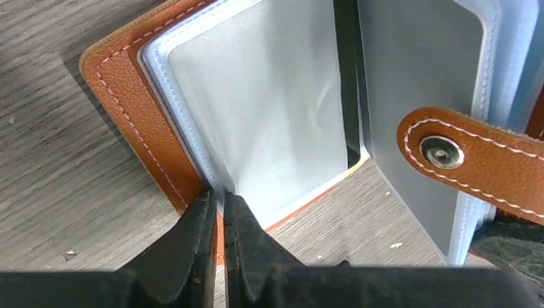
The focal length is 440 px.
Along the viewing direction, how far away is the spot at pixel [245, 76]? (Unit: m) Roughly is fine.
0.12 m
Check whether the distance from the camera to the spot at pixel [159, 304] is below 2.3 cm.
No
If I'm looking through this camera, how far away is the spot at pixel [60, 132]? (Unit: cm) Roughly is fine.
11 cm
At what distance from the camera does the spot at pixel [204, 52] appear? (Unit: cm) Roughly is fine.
11 cm
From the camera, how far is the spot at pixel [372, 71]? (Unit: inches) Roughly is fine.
5 in
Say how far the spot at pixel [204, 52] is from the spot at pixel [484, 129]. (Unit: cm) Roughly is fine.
7 cm
